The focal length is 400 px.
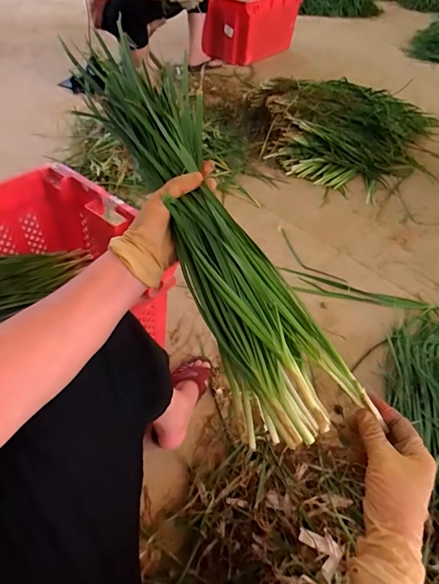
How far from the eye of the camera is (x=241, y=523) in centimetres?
64.7

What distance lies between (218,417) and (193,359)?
0.468 feet

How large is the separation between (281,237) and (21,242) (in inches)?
27.49

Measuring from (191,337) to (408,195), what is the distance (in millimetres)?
950

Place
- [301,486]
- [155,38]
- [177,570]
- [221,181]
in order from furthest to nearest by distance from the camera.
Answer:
[155,38]
[221,181]
[301,486]
[177,570]

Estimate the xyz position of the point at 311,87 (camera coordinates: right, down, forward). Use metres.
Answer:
(0.345, -0.769, 1.485)

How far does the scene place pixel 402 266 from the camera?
113.3 centimetres

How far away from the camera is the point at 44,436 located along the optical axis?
1.205ft

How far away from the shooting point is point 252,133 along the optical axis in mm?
1588

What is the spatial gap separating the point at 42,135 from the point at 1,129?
139 mm

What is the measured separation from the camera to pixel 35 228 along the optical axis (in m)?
0.872

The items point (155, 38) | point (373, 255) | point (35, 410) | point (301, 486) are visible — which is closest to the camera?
point (35, 410)

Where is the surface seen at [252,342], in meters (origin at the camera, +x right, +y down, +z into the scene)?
(0.030, 0.046, 0.364)

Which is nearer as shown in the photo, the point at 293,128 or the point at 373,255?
the point at 373,255

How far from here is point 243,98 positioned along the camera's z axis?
1765 mm

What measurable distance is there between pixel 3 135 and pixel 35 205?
2.733 ft

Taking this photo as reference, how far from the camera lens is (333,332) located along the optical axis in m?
0.977

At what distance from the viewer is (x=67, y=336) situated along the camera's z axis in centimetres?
36.3

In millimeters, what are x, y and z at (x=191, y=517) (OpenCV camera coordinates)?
(-46, 374, 656)

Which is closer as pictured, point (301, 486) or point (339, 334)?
point (301, 486)

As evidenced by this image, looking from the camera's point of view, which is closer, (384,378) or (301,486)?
(301,486)

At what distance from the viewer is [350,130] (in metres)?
1.469

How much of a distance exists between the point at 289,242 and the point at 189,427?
2.080 ft
